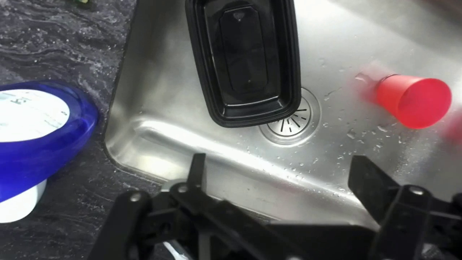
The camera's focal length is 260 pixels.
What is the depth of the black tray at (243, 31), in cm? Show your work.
True size ≈ 15.2 cm
Opposite edges: (196, 65), (298, 56)
Size in pixels = sqrt((298 - 196)^2 + (65 - 56)^2) = 102 px
Depth = focal length * true size / size in pixels = 260 * 15.2 / 102 = 38.7 cm
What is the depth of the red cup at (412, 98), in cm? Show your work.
True size ≈ 7.4 cm
Opposite edges: (410, 127), (415, 77)
Size in pixels = sqrt((415 - 410)^2 + (127 - 77)^2) = 50 px
Depth = focal length * true size / size in pixels = 260 * 7.4 / 50 = 38.5 cm
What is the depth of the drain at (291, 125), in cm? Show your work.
True size ≈ 10.9 cm
Opposite edges: (273, 141), (318, 102)
Size in pixels = sqrt((318 - 273)^2 + (141 - 102)^2) = 60 px
Depth = focal length * true size / size in pixels = 260 * 10.9 / 60 = 47.2 cm
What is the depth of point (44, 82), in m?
0.30
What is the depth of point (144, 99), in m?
0.46
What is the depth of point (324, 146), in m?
0.51
